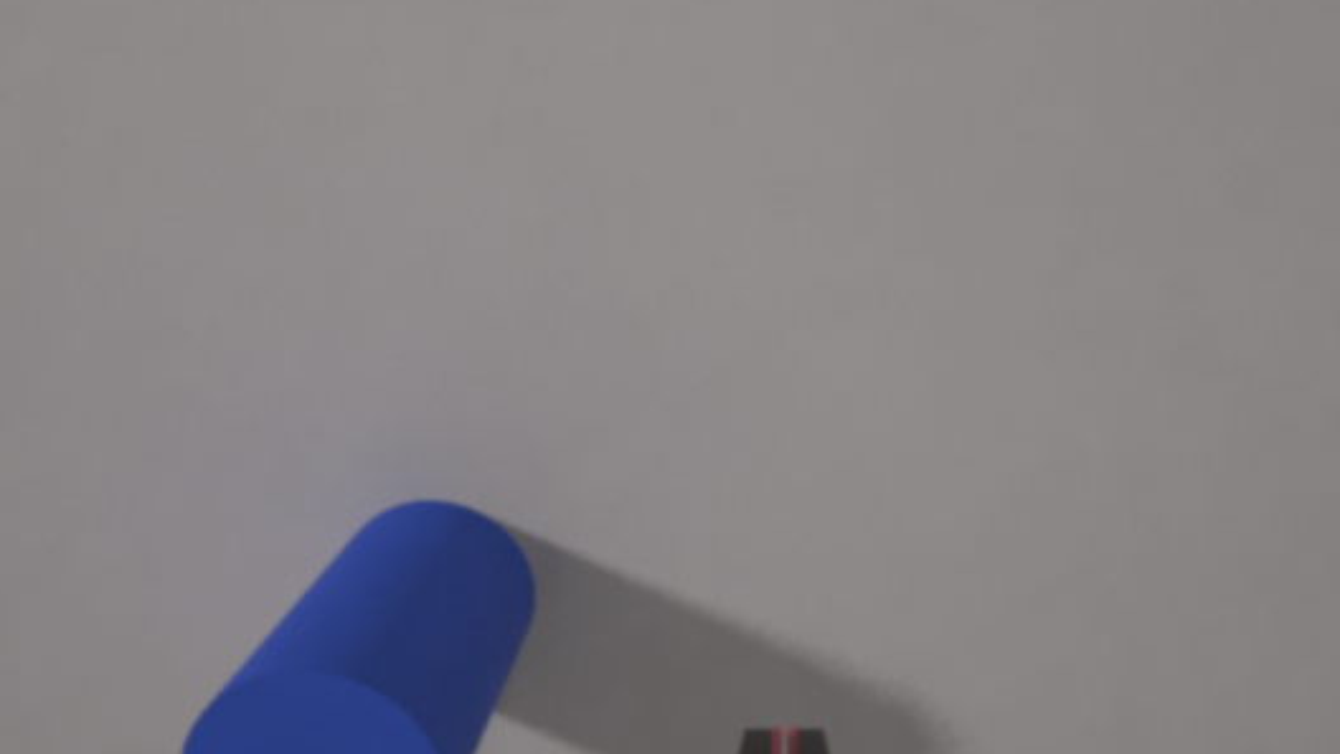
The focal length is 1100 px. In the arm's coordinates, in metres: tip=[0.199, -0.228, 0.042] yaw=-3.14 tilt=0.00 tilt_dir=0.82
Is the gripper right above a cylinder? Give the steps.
Cylinder: at (361, 709)
Spot straight below the gripper: (785, 464)
Error right in the picture ≈ -0.064 m
Error up in the picture ≈ -0.015 m
Picture right, in the arm's axes = (cos(yaw), sin(yaw)) = (cos(-3.14), sin(-3.14)) = (-1.000, -0.002)
Picture up, in the arm's axes = (-sin(yaw), cos(yaw)) = (0.002, -1.000)
Move = error right × picture right + error up × picture up = -0.064 × (-1.000, -0.002) + (-0.015) × (0.002, -1.000) = (0.064, 0.015) m
New position = tip + move = (0.199, -0.228) + (0.064, 0.015) = (0.263, -0.213) m
Length of the move = √(0.064² + 0.015²) = 0.066 m
Lined up (within 0.02 m)? 0.066 ≥ 0.02, so no
